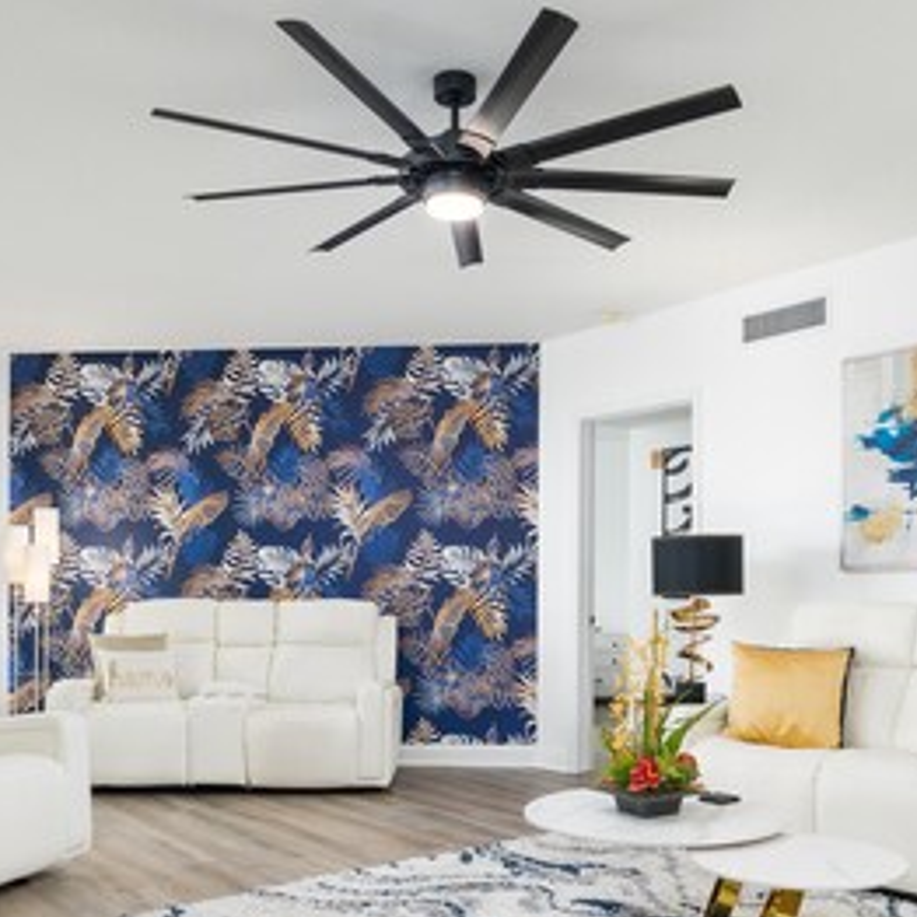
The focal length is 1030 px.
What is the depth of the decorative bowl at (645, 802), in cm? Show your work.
Edges: (612, 795), (686, 795)
Actual size ≈ 20.4 cm
Apparent size = 686 − 612 = 74 px
Distance from the camera = focal length × actual size ÷ apparent size = 1030 × 20.4 ÷ 74 = 283.9 cm
